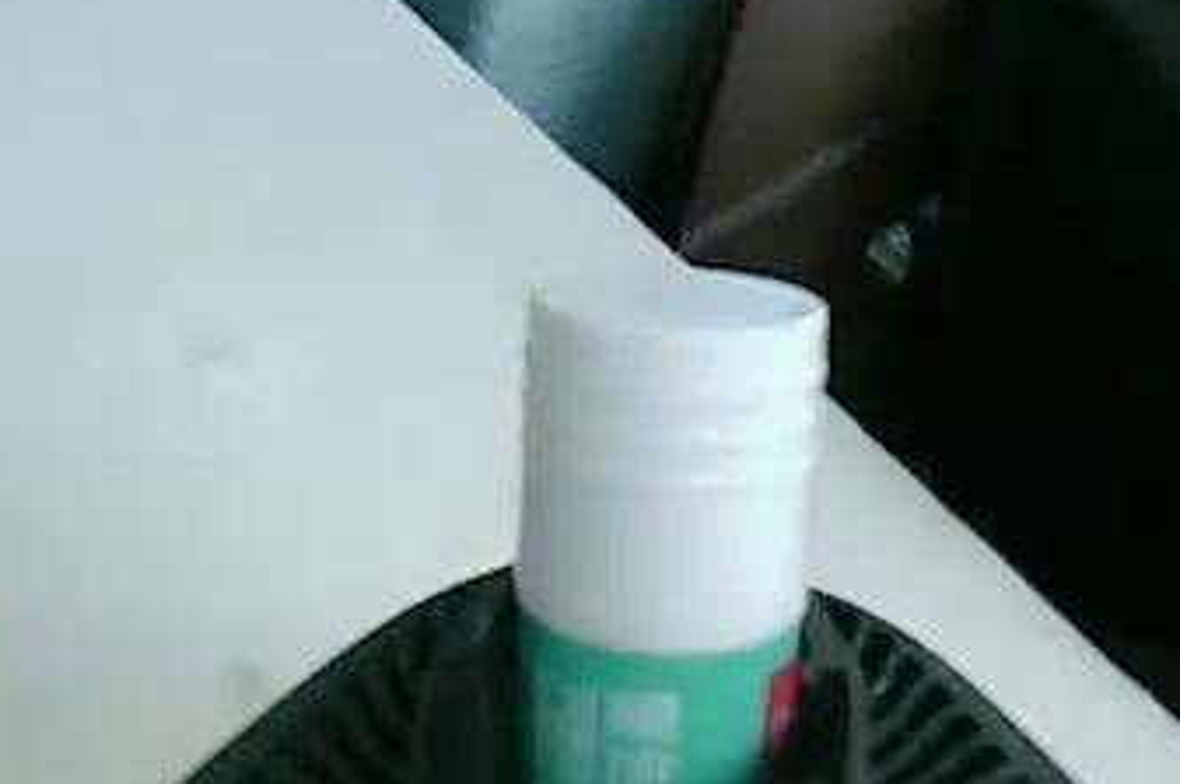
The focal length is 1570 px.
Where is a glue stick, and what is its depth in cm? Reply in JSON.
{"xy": [674, 386], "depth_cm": 11.9}
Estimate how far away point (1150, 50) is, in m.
0.537
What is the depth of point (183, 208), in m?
0.557
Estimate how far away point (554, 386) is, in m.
0.123
